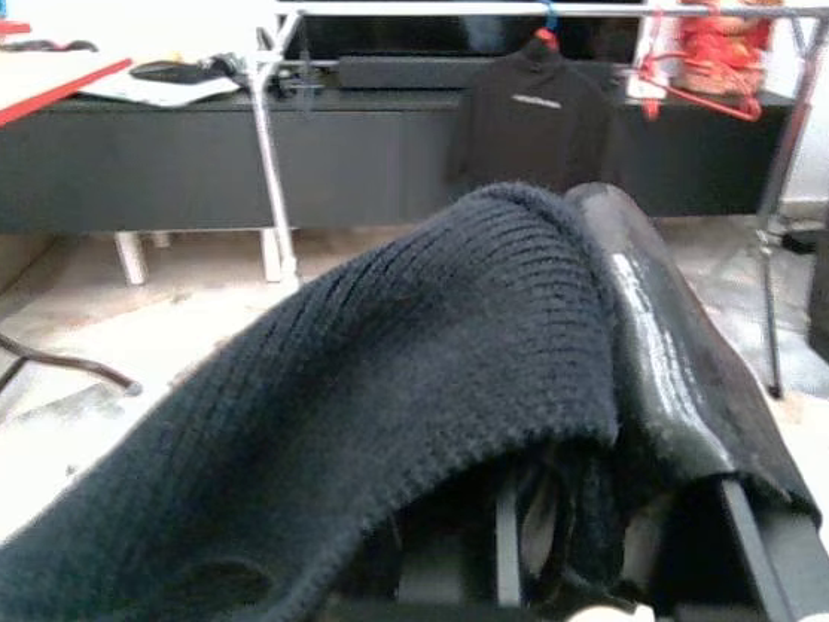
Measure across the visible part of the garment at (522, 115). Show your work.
Real span ≈ 28.0 cm
Edges: (460, 106), (607, 128)
Span in pixels = √((607 − 460)² + (128 − 106)²) = 149 px
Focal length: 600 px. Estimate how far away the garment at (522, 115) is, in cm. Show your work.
Depth = focal length × real span ÷ span in pixels = 600 × 28.0 ÷ 149 = 112.8 cm
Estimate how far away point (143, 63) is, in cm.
150.5
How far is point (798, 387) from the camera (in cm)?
130.1
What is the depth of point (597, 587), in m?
0.07
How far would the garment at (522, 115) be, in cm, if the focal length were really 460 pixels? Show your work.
Depth = focal length × real span ÷ span in pixels = 460 × 28.0 ÷ 149 = 86.4 cm
